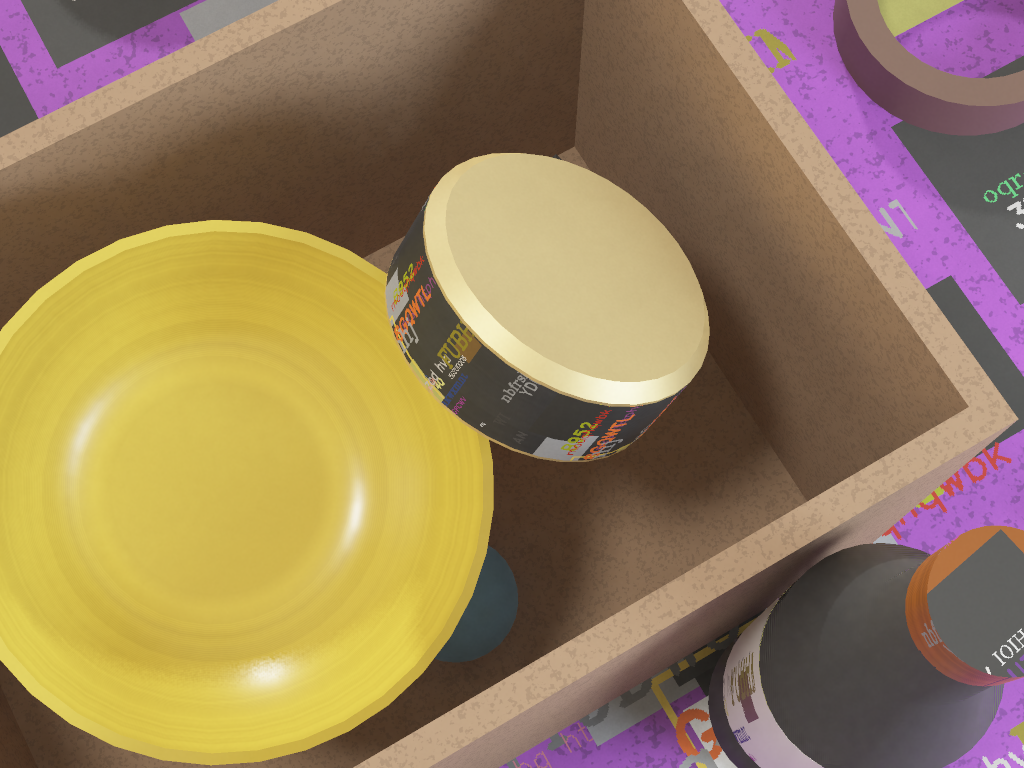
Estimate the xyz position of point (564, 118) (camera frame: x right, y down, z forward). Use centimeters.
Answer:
(2.0, -10.0, 53.6)

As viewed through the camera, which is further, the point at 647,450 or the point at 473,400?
the point at 647,450

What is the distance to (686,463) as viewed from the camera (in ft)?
1.719

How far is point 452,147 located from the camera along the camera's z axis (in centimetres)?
50.8

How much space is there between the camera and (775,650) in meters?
0.368

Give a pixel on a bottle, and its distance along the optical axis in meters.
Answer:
[877,658], 0.322 meters

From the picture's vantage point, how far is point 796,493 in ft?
1.707

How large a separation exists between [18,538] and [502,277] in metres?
0.144

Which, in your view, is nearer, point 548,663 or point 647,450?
point 548,663

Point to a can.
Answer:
[545,307]

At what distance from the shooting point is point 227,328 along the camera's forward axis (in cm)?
40.2

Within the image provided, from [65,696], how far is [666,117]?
0.247 metres

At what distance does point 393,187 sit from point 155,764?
219 mm

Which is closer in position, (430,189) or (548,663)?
(548,663)

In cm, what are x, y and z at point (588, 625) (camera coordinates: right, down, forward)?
(2.7, 8.6, 50.6)

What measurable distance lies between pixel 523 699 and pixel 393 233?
25.3 cm

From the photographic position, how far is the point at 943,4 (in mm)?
585

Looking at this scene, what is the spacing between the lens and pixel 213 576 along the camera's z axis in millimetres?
401

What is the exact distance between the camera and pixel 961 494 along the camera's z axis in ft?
1.715
